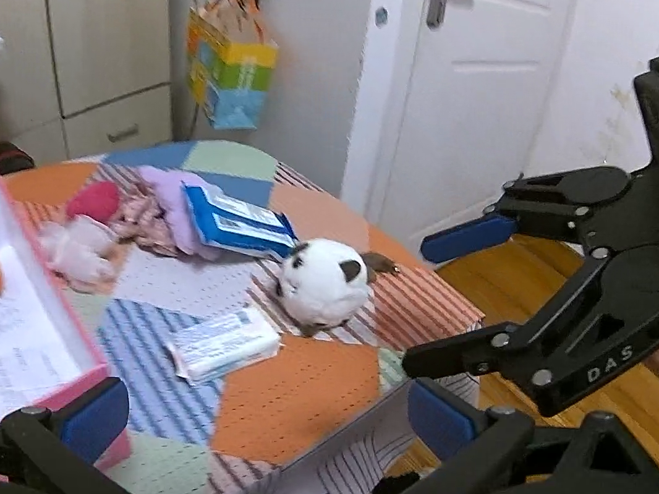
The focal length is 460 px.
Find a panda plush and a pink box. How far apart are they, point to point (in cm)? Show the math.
Panda plush: at (324, 289), depth ~ 36.4 cm
Pink box: at (34, 306), depth ~ 38.3 cm
Gap in the image plane ~ 25.7 cm
Depth gap = 38.3 - 36.4 = 1.9 cm
Straight-line distance = sqrt(gap in the image plane**2 + depth gap**2) = sqrt(25.7**2 + 1.9**2) = 25.8 cm
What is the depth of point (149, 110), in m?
1.25
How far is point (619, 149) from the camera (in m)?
1.16
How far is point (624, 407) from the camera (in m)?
1.03
